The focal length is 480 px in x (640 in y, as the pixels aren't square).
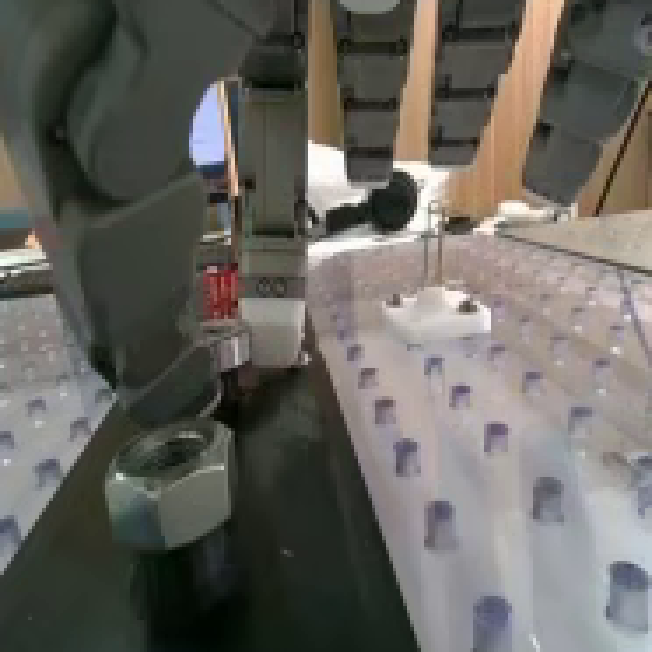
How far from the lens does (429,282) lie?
0.28 meters

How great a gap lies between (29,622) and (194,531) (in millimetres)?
31

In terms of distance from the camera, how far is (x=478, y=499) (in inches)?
4.06

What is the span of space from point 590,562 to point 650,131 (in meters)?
3.39

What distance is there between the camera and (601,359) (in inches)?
6.20

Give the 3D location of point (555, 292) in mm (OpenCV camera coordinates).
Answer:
(114, -12, 235)

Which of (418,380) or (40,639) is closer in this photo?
(40,639)

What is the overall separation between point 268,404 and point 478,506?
63 mm

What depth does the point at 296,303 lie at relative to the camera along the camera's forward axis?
0.14m

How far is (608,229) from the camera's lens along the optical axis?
38.2 cm

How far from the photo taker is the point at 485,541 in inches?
3.62

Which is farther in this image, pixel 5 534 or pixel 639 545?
pixel 5 534

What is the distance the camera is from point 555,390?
143 mm

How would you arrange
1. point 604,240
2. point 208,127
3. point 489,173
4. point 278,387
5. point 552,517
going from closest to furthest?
1. point 552,517
2. point 278,387
3. point 604,240
4. point 208,127
5. point 489,173

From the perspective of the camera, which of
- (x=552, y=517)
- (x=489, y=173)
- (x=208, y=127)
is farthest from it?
(x=489, y=173)

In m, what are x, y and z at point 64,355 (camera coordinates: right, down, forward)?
(-0.126, 0.011, 0.234)

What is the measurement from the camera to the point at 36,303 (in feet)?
1.20

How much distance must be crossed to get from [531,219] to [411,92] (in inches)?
31.45

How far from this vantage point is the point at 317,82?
8.505 ft

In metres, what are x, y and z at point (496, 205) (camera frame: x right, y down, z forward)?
(0.943, -0.505, 2.639)

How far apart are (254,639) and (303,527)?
2.2 cm

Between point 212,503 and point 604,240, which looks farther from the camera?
point 604,240

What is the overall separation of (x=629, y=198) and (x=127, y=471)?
3354 millimetres
